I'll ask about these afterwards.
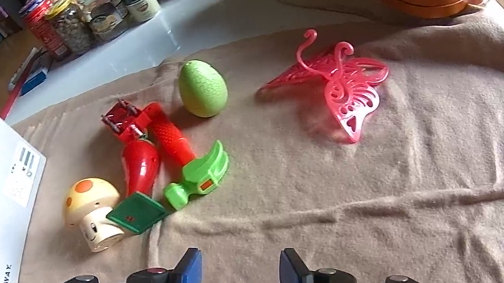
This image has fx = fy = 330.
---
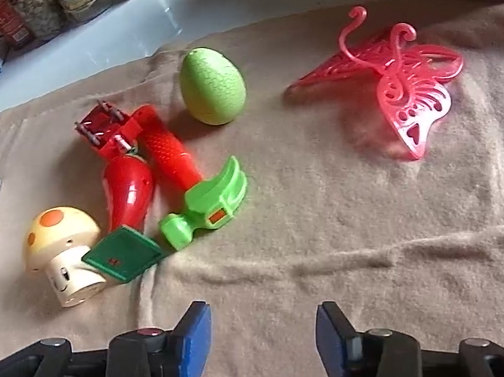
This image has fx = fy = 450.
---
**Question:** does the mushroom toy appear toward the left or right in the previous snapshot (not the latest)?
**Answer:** left

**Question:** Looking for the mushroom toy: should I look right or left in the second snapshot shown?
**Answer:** left

